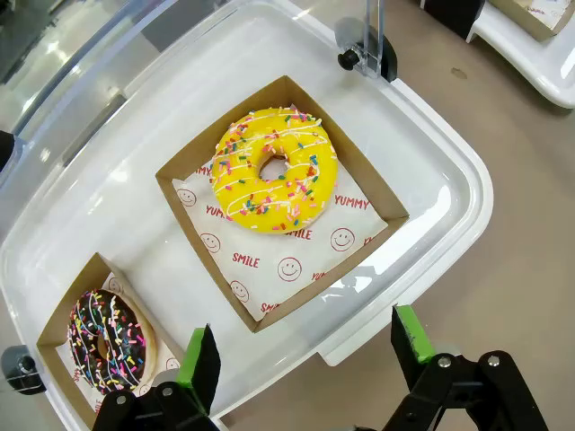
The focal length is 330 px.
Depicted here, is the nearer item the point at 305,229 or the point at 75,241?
the point at 305,229

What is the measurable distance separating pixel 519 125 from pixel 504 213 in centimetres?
8.5

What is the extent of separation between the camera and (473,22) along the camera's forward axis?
221mm

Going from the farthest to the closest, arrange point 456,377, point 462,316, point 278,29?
point 278,29, point 462,316, point 456,377

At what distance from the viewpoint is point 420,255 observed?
215 mm

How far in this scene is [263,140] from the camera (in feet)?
0.733

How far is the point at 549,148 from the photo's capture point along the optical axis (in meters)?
0.221

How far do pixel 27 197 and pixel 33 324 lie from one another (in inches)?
5.67

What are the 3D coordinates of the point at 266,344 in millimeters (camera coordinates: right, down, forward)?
(-15, 93, 232)

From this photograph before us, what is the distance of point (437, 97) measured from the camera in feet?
0.804

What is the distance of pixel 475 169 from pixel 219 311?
8.73 inches

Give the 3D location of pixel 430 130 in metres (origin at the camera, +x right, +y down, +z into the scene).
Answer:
(0.106, -0.066, 0.218)

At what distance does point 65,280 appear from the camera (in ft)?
0.916

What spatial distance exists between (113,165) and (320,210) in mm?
209

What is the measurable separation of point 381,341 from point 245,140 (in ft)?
0.588

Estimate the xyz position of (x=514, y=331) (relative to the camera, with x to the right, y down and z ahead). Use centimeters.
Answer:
(18.6, 9.1, 20.9)

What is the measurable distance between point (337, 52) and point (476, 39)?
0.150 metres

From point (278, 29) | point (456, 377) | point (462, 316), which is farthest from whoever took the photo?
point (278, 29)

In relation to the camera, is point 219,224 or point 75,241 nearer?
point 219,224

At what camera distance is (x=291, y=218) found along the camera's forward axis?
0.214 metres

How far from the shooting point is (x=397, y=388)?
220 millimetres

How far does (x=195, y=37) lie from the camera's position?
0.280m

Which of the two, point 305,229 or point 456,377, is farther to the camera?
point 305,229
